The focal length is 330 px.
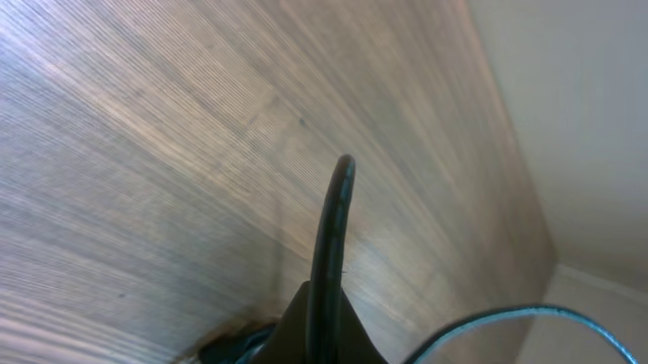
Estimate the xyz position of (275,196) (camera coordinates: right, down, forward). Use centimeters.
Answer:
(-4.5, 1.3, 30.5)

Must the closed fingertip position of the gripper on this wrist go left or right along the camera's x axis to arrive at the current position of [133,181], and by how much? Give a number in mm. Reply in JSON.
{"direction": "left", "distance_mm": 135}

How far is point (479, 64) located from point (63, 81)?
481mm

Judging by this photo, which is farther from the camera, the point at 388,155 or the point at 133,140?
the point at 388,155

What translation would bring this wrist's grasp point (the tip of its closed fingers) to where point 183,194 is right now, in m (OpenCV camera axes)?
(-0.108, -0.025, 0.159)

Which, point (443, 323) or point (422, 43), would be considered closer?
point (422, 43)

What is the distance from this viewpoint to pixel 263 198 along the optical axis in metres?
0.298

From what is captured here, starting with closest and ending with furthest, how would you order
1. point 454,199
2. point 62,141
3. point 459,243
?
point 62,141, point 454,199, point 459,243

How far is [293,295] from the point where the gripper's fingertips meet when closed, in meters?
0.261

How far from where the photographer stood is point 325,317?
7.0 cm

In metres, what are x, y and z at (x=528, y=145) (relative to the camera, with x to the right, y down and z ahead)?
(0.366, -0.069, 0.587)

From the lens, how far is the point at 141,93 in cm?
22.4

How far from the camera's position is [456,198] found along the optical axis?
50.2 centimetres

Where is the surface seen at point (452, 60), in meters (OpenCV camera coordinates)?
(0.167, -0.162, 0.429)

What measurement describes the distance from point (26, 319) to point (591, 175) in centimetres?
74.5

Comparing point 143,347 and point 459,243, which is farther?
point 459,243

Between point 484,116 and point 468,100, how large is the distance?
0.057 metres

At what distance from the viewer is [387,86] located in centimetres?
36.6

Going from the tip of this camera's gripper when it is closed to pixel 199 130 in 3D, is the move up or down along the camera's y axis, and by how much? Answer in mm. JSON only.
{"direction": "up", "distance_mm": 74}

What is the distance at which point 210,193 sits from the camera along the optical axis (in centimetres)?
26.7

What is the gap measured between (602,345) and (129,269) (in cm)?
99.8

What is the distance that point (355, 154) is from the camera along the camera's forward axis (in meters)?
0.356

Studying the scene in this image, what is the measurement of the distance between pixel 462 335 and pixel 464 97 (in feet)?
1.427

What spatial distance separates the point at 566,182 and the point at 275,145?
1.932 feet

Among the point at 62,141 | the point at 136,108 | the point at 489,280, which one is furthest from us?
the point at 489,280

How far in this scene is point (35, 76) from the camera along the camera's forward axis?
0.623 feet

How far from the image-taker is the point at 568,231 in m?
0.740
